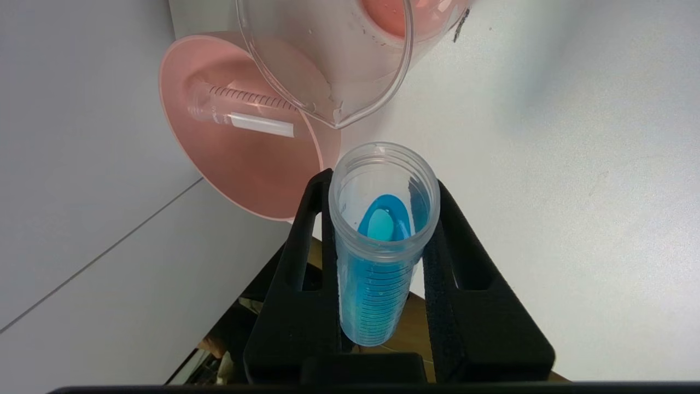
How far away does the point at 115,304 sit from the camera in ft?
1.40

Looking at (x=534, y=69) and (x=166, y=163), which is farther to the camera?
(x=166, y=163)

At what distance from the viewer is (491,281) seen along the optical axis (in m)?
0.08

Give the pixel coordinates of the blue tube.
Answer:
(380, 245)

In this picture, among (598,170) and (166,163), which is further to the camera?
(166,163)

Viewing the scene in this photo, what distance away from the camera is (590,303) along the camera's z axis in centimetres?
28.9

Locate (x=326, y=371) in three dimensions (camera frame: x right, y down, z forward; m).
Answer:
(-0.003, 0.031, 0.061)

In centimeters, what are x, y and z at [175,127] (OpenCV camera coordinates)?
(-14.2, -5.6, 29.2)

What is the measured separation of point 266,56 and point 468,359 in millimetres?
153

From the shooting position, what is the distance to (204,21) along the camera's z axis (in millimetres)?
304

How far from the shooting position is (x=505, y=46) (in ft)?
0.68

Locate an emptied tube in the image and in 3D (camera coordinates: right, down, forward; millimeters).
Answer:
(240, 106), at (-82, -68, 274)

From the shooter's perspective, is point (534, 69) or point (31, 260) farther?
point (31, 260)

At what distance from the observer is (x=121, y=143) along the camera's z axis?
336mm

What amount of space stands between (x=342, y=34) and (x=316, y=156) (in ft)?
0.33

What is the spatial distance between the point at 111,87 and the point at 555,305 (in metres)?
0.43

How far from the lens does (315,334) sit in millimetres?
70

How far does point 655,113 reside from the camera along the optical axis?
0.624 ft

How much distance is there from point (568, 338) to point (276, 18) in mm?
360
